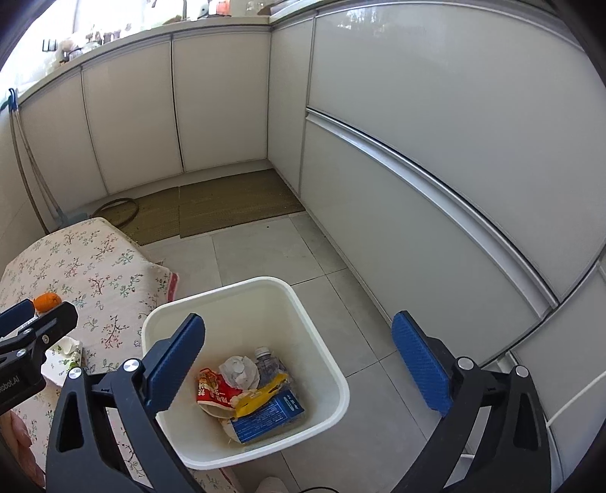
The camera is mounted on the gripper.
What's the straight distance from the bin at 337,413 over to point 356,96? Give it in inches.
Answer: 21.1 inches
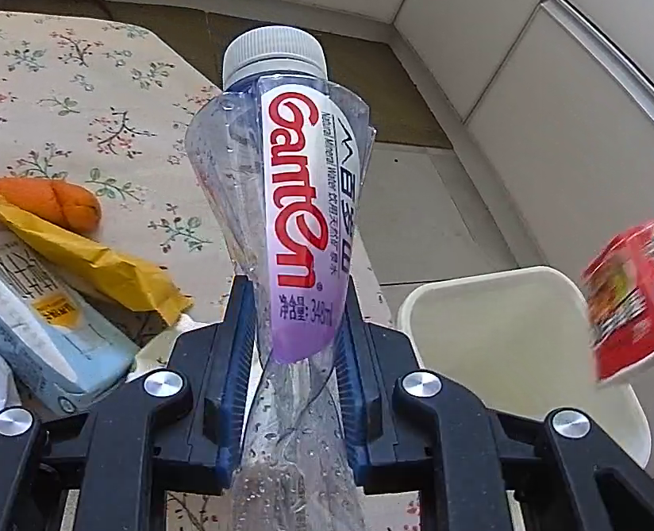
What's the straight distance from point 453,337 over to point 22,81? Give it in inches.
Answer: 17.7 inches
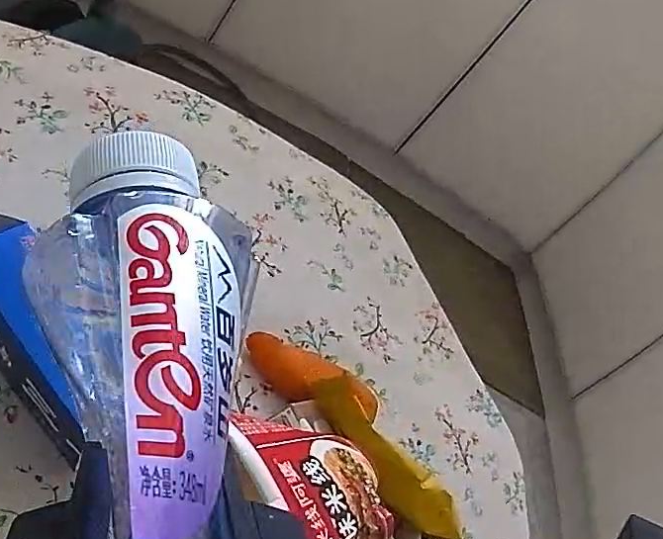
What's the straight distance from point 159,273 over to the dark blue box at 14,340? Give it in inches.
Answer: 6.2 inches
